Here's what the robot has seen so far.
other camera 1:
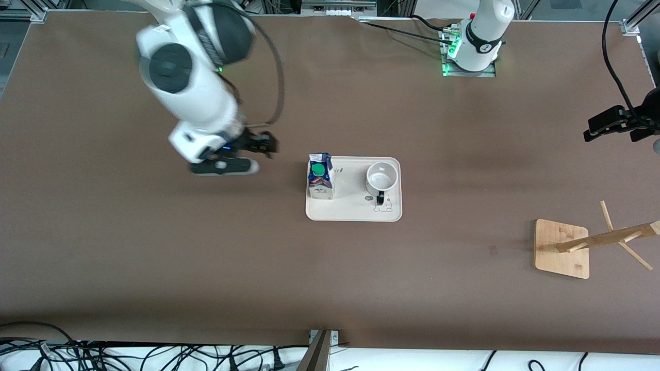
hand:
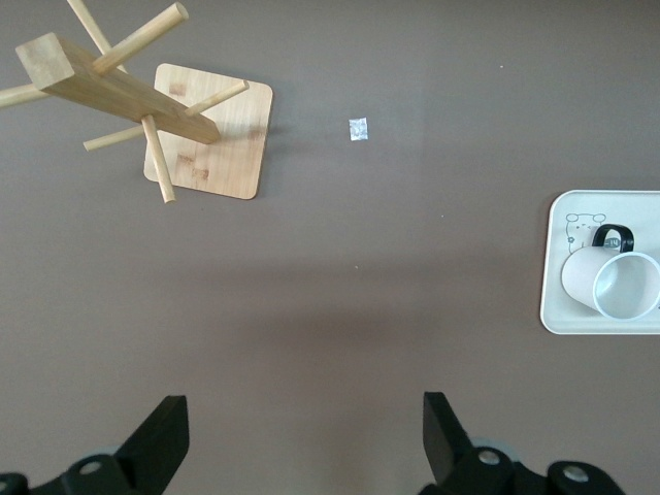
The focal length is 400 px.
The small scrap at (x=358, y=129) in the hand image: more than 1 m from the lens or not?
No
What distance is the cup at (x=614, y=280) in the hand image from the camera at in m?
0.603 m
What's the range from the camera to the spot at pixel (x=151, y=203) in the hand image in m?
0.572 m
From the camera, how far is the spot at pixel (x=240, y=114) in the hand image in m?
0.548 m
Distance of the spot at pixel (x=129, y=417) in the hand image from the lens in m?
0.621 m
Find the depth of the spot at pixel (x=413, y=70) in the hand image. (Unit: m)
0.550 m
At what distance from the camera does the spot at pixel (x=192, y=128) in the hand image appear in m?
0.447 m
